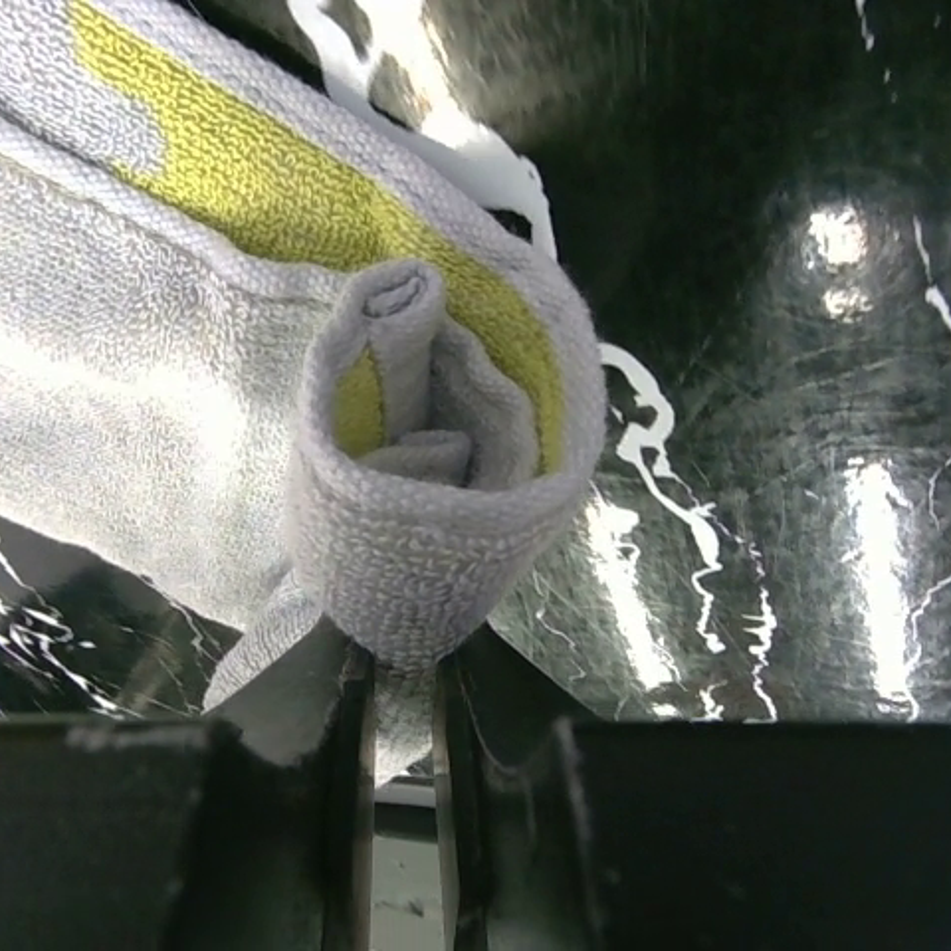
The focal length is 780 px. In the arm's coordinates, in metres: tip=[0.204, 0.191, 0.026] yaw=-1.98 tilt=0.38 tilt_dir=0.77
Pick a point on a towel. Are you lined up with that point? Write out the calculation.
Towel: pixel (117, 288)
Going straight down, the gripper lands at: (429, 534)
Offset right in the picture ≈ -0.059 m
Offset up in the picture ≈ 0.048 m
Picture right, in the arm's axes = (cos(yaw), sin(yaw)) = (cos(-1.98), sin(-1.98)) = (-0.398, -0.917)
Picture up, in the arm's axes = (-sin(yaw), cos(yaw)) = (0.917, -0.398)
Move = offset right × picture right + offset up × picture up = -0.059 × (-0.398, -0.917) + 0.048 × (0.917, -0.398) = (0.067, 0.035) m
New position = tip + move = (0.204, 0.191) + (0.067, 0.035) = (0.271, 0.226) m
Length of the move = √(0.067² + 0.035²) = 0.076 m
Lined up (within 0.02 m)? 0.076 ≥ 0.02, so no
